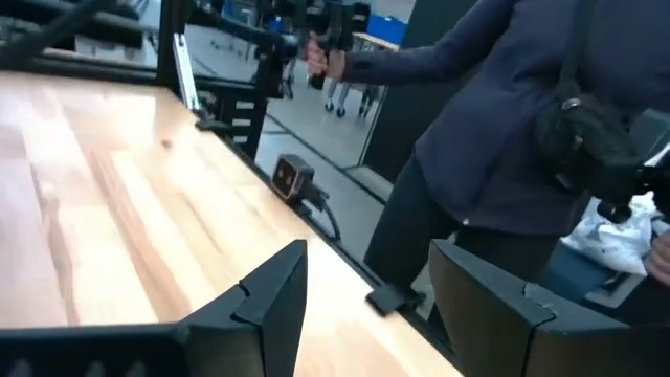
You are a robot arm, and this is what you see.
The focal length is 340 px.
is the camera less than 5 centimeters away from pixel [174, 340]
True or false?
True
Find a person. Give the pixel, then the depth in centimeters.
[503, 136], 54.8 centimeters
